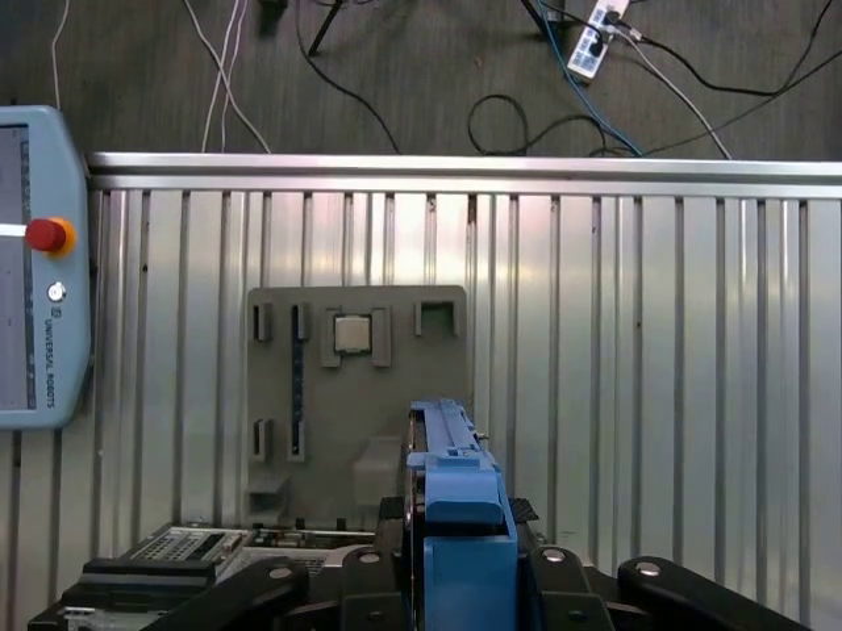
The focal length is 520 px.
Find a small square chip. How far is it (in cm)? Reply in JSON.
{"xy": [351, 334], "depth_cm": 48.4}
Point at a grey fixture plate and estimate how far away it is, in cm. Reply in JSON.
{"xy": [354, 393], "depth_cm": 49.0}
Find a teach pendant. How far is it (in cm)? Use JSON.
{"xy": [32, 276], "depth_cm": 47.0}
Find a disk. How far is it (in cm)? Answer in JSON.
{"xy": [461, 500], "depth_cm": 12.5}
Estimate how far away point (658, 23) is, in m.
1.361
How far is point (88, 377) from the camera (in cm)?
50.4
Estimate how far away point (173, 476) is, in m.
0.501
